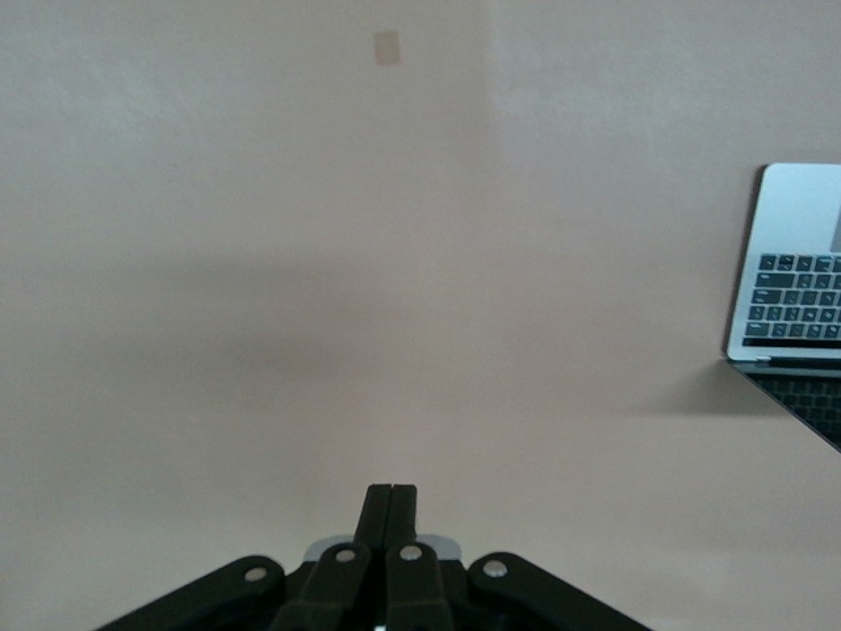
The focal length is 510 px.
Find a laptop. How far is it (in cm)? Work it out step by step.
Pixel: (783, 341)
Edges: (783, 163), (783, 405)
Size in the image = 405 - 163 = 242 px
Actual size ≈ 24.0 cm
Distance = focal length × actual size / size in the image = 510 × 24.0 / 242 = 50.6 cm
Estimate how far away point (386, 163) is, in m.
0.523
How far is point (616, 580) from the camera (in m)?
0.661
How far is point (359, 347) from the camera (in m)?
0.583
